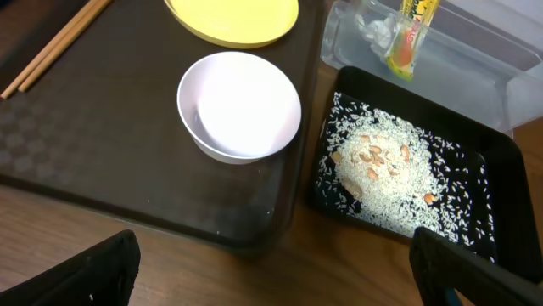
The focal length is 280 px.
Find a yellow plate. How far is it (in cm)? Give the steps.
Position in the image: (238, 24)
Endpoints: (182, 24), (293, 24)
Span in the image = 293 - 182 = 111 px
Real span ≈ 14.5 cm
Distance = focal length · real span / span in the image = 280 · 14.5 / 111 = 36.6 cm
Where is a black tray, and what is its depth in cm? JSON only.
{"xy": [98, 149], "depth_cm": 25.8}
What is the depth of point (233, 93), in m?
0.305
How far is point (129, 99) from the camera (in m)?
0.285
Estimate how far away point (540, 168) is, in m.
0.418
